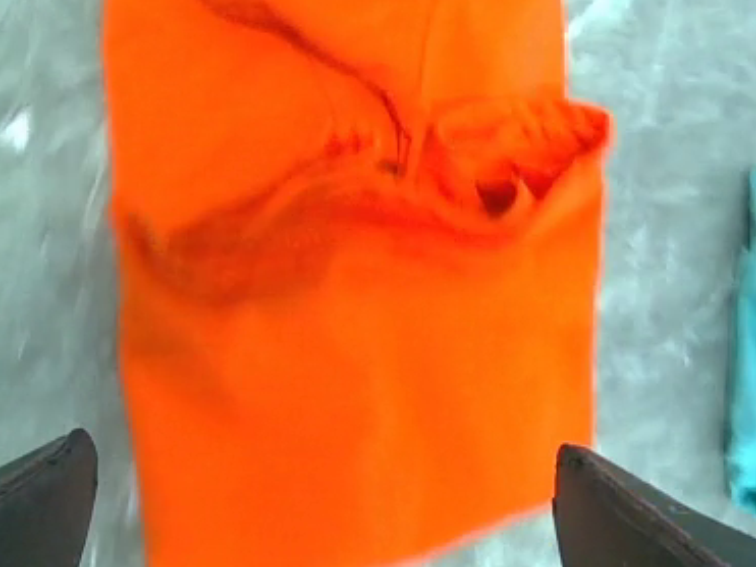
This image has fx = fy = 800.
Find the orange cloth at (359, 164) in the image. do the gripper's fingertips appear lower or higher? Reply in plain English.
In the image, the gripper's fingertips appear lower than the orange cloth at (359, 164).
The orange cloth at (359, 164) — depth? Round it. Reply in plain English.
About 30 cm.
